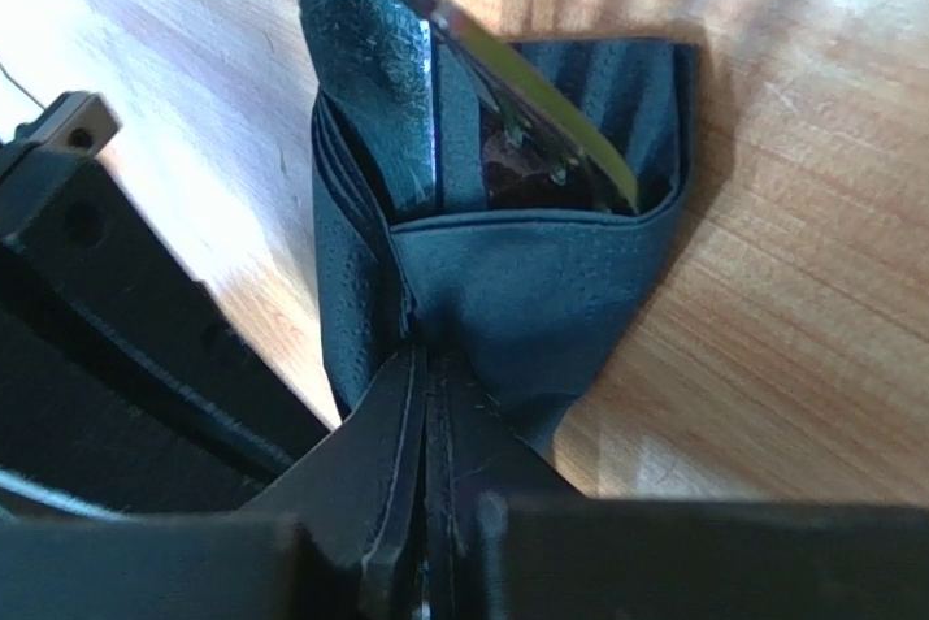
- the black napkin near 525,289 L/R: Right.
- hand lateral shift for the grey knife near 467,55: Right: 0.5 cm.
